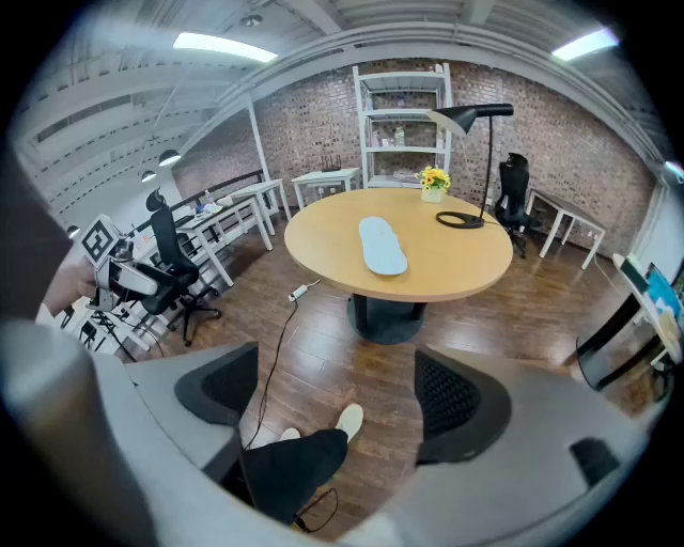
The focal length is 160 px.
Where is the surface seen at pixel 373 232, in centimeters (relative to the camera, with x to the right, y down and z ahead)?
(11.2, -12.1, 51.2)

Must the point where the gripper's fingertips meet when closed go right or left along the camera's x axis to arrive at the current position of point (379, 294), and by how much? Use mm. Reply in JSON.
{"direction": "right", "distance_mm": 99}

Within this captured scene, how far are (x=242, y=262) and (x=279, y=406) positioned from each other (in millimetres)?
1824

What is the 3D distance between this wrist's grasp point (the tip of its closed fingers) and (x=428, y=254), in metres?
0.428

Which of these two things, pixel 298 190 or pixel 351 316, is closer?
pixel 351 316

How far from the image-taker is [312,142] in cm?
233.3

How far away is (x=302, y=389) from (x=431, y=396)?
102.7 cm

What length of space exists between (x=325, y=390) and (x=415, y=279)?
0.846m

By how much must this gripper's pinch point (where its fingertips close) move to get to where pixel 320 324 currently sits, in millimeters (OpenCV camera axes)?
(-136, 357, 1051)

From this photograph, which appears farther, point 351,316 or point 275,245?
point 275,245

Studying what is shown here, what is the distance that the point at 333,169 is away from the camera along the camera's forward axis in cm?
209.3

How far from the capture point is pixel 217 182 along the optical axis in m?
3.657

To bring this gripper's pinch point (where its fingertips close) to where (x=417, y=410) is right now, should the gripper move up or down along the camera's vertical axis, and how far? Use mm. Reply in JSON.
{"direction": "down", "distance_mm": 704}

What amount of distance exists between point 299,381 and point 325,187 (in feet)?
9.770

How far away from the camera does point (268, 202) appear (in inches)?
132.27

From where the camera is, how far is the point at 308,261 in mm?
476

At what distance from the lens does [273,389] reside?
815mm

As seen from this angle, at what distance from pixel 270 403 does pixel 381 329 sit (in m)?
0.846

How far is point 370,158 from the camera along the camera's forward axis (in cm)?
213.5

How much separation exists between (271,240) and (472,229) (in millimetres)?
2408

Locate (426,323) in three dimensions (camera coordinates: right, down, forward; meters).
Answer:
(0.631, 0.389, 1.042)

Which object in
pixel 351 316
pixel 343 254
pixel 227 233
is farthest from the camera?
pixel 227 233

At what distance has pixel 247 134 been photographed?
100.40 inches

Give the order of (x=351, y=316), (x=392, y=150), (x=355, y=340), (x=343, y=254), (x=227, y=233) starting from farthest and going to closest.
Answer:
1. (x=227, y=233)
2. (x=392, y=150)
3. (x=351, y=316)
4. (x=355, y=340)
5. (x=343, y=254)

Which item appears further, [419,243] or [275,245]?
[275,245]

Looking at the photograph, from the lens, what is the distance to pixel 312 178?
1910 millimetres

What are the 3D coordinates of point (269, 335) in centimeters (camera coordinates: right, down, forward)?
(-52.7, 50.8, 111.7)
